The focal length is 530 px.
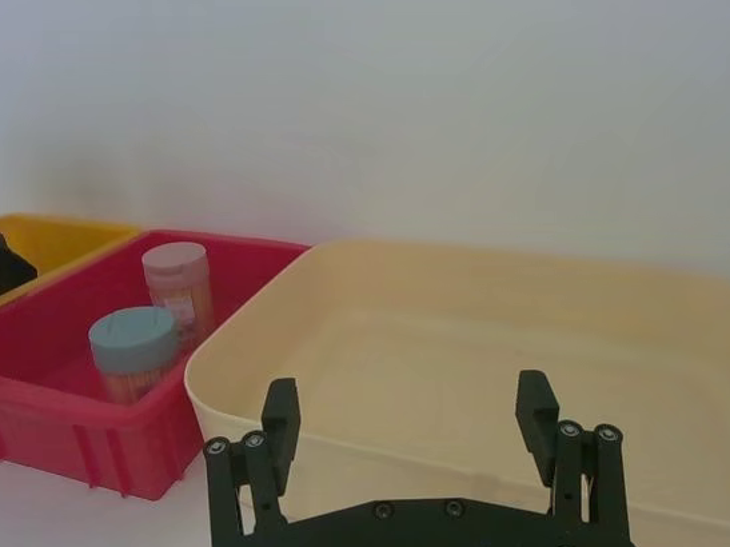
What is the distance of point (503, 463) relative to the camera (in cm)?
33.1

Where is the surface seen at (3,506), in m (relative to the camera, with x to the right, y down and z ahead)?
(-0.211, 0.136, 0.312)

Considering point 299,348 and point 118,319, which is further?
point 299,348

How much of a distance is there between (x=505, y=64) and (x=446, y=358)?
0.759 ft

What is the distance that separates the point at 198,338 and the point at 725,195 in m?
0.420

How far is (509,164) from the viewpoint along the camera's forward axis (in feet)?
1.336

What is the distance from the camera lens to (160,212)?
54.6 centimetres

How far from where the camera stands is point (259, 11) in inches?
16.72

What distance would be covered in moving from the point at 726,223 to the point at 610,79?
0.137 m

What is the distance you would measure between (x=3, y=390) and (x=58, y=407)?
40 mm

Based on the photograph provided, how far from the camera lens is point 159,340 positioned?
0.319 meters

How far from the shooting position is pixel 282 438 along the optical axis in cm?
15.3

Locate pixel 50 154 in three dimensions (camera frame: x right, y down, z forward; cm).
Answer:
(-32.7, -12.4, 55.4)

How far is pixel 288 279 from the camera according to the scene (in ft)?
1.356

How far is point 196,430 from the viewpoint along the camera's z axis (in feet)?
1.075

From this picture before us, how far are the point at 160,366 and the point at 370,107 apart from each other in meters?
0.254

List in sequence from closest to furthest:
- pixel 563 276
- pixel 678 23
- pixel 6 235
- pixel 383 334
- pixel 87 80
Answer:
pixel 678 23 < pixel 563 276 < pixel 383 334 < pixel 87 80 < pixel 6 235

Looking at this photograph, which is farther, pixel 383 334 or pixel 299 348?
pixel 383 334

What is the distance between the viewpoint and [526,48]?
364 millimetres

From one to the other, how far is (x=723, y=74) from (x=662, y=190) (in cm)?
8.3

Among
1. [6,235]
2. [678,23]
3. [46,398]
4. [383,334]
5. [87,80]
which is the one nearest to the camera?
[46,398]

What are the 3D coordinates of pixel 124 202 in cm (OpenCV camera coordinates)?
(-24.9, -7.4, 55.4)

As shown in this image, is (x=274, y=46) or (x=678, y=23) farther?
(x=274, y=46)
